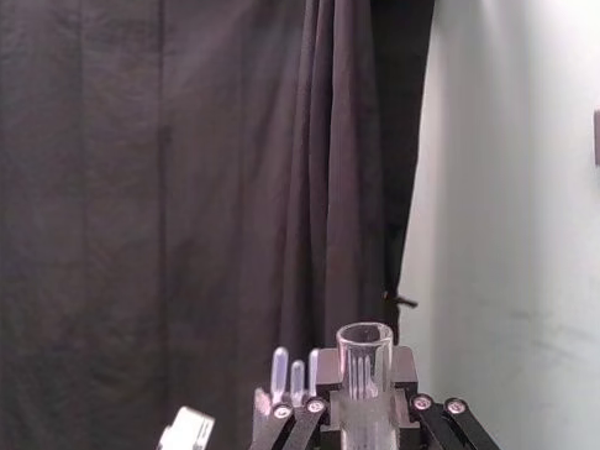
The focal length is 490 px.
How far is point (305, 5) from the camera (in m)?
1.150
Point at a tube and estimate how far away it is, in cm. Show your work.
Pixel: (370, 440)
Edge pixels: (341, 393), (393, 391)
Apparent span = √((393 - 341)² + (393 - 391)²) = 52 px
Real span ≈ 1.6 cm
Depth = focal length · real span / apparent span = 490 · 1.6 / 52 = 15.1 cm
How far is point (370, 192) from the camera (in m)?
0.971
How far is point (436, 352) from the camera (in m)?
1.266
